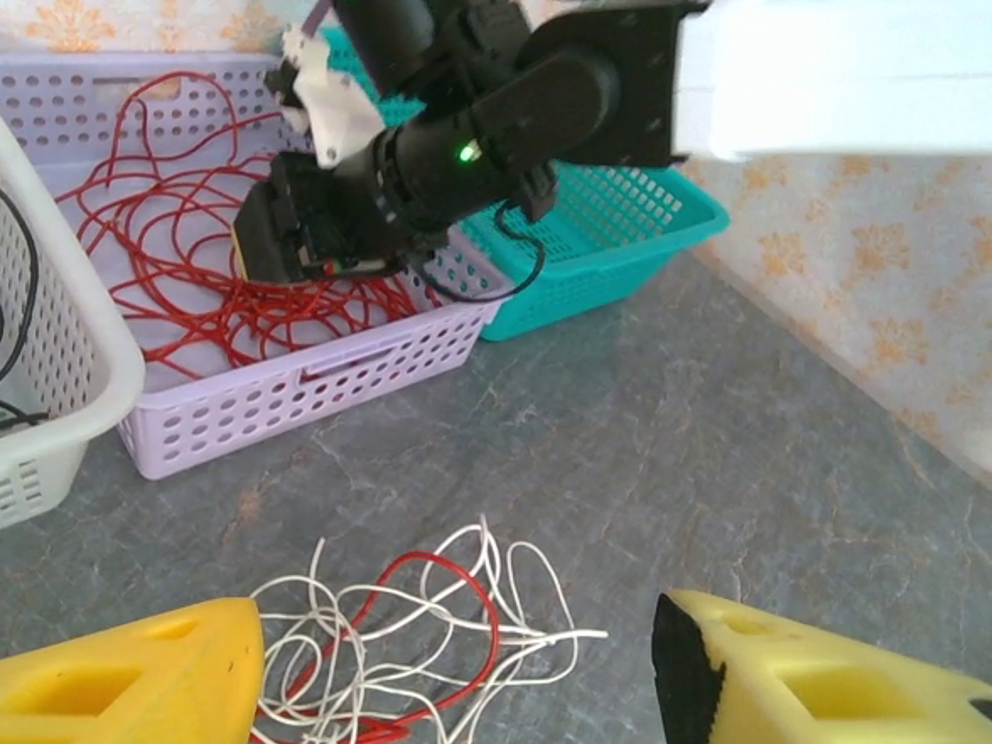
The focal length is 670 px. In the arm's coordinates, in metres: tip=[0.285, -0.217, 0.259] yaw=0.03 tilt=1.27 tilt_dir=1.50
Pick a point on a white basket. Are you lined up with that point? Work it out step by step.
White basket: pixel (78, 373)
Going straight down, the gripper lands: below the image
Gap right in the image ≈ -0.131 m
Gap up in the image ≈ 0.179 m
Image right, in the arm's axes = (cos(yaw), sin(yaw)) = (cos(0.03), sin(0.03)) = (1.000, 0.030)
Image up, in the arm's axes = (-sin(yaw), cos(yaw)) = (-0.030, 1.000)
Move = gap right × image right + gap up × image up = -0.131 × (1.000, 0.030) + 0.179 × (-0.030, 1.000) = (-0.136, 0.175) m
Goal = tip + move = (0.285, -0.217) + (-0.136, 0.175) = (0.149, -0.042) m
Length of the move = √((-0.136)² + 0.175²) = 0.222 m
Lined up (within 0.02 m)? 0.222 ≥ 0.02, so no
